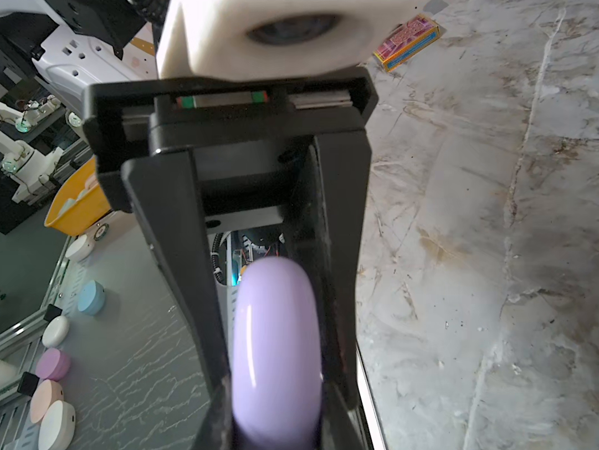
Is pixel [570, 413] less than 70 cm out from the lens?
yes
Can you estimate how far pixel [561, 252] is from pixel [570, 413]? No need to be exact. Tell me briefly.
I get 11 cm.
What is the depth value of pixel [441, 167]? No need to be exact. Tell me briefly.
Its depth is about 42 cm.
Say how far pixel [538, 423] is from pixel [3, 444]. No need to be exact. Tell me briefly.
Approximately 69 cm.
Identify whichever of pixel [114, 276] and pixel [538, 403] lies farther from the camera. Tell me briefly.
Pixel [114, 276] is the farther one.
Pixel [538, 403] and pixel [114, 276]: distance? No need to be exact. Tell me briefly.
It comes to 61 cm.
